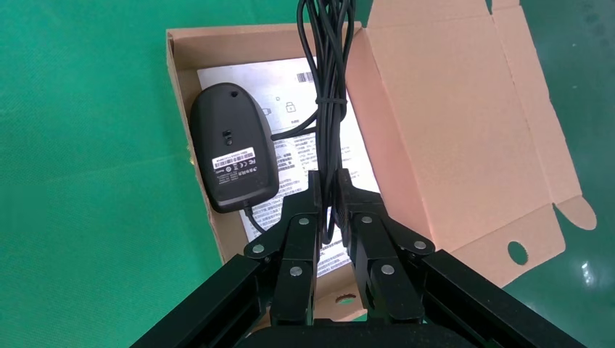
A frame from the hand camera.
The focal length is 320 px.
<question>does the white printed sheet sit further than 65 cm away from the lens
If something is missing from the image, reply "can't see it".</question>
<answer>No.</answer>
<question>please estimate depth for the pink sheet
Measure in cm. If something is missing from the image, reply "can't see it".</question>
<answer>can't see it</answer>
